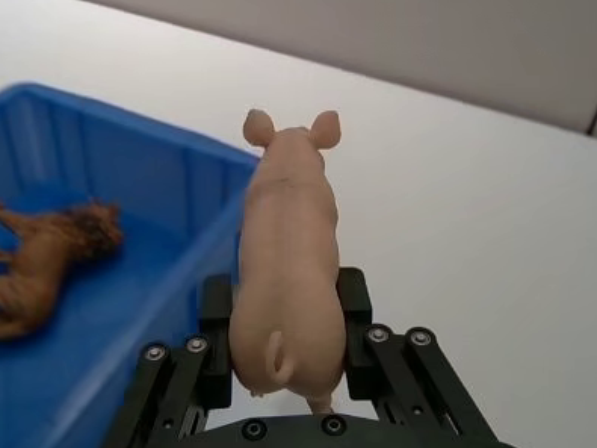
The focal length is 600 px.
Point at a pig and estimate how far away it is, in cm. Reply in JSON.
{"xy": [287, 332], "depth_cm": 14.4}
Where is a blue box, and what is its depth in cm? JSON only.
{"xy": [2, 423], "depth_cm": 26.3}
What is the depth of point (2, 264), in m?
0.333
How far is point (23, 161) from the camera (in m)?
0.377
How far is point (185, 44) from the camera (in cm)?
57.6
